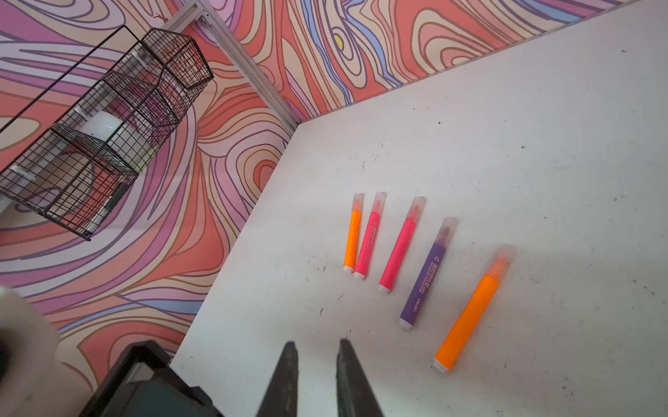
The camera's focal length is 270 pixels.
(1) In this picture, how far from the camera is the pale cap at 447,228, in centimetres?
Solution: 35.7 centimetres.
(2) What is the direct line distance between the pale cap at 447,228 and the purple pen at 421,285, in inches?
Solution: 3.1 inches.
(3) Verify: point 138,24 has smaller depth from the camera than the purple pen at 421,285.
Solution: No.
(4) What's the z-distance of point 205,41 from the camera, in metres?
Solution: 0.664 metres.
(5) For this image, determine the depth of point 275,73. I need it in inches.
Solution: 29.6 inches.
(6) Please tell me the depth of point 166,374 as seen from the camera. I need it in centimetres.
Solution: 13.5 centimetres.
